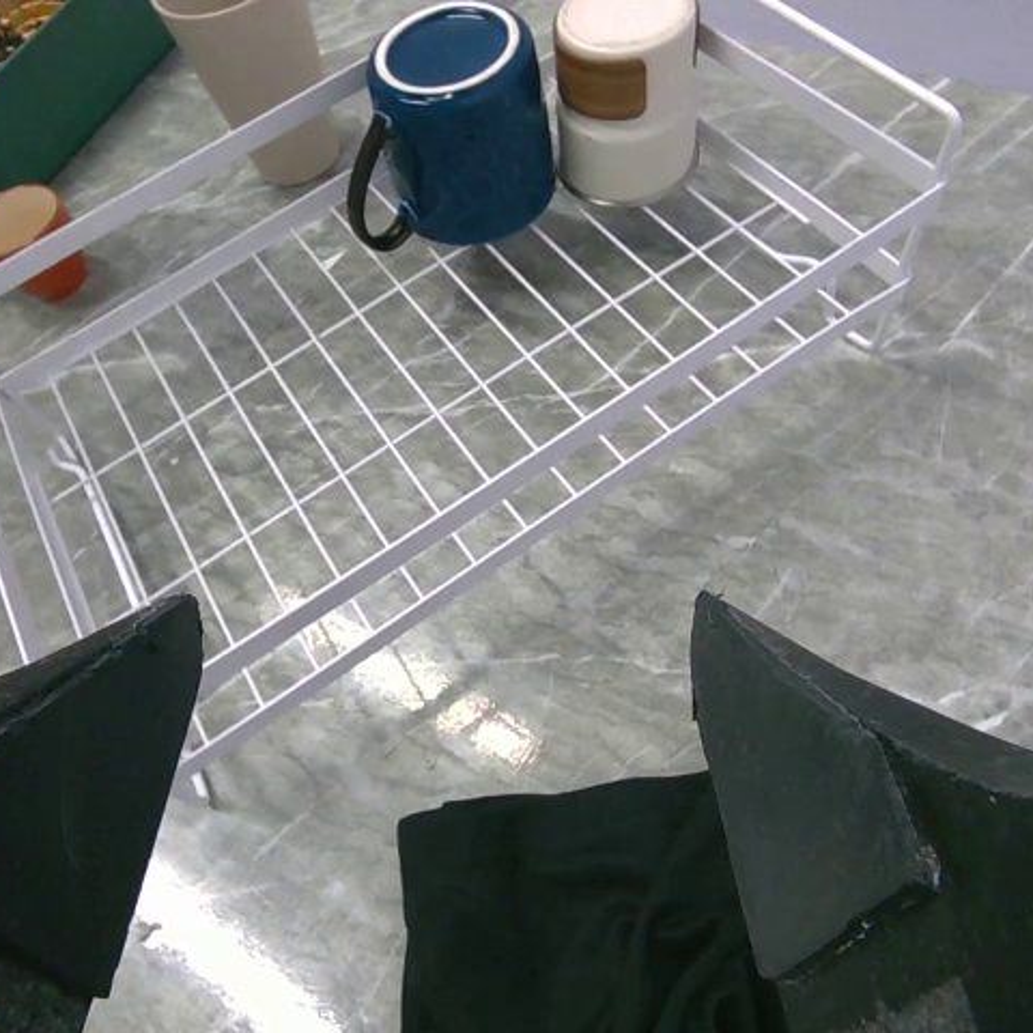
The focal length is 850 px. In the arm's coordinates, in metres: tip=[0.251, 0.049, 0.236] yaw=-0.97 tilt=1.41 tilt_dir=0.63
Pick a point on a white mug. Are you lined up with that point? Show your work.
White mug: at (623, 52)
Spot straight below the gripper: (562, 835)
Error right in the image: about 0.056 m
Error up in the image: about 0.311 m
Image right, in the arm's axes = (cos(yaw), sin(yaw)) = (cos(-0.97), sin(-0.97)) = (0.565, -0.825)
Image up, in the arm's axes = (-sin(yaw), cos(yaw)) = (0.825, 0.565)
Move = error right * image right + error up * image up = 0.056 * (0.565, -0.825) + 0.311 * (0.825, 0.565) = (0.288, 0.130) m
New position = tip + move = (0.251, 0.049) + (0.288, 0.130) = (0.539, 0.179) m
Length of the move = sqrt(0.288^2 + 0.130^2) = 0.316 m
Lined up (within 0.02 m)? 0.316 >= 0.02, so no
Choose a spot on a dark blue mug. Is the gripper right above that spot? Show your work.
Dark blue mug: at (461, 128)
Spot straight below the gripper: (562, 835)
Error right in the image: about -0.021 m
Error up in the image: about 0.297 m
Image right, in the arm's axes = (cos(yaw), sin(yaw)) = (cos(-0.97), sin(-0.97)) = (0.565, -0.825)
Image up, in the arm's axes = (-sin(yaw), cos(yaw)) = (0.825, 0.565)
Move = error right * image right + error up * image up = -0.021 * (0.565, -0.825) + 0.297 * (0.825, 0.565) = (0.233, 0.185) m
New position = tip + move = (0.251, 0.049) + (0.233, 0.185) = (0.484, 0.234) m
Length of the move = sqrt(0.233^2 + 0.185^2) = 0.298 m
Lined up (within 0.02 m)? 0.298 >= 0.02, so no
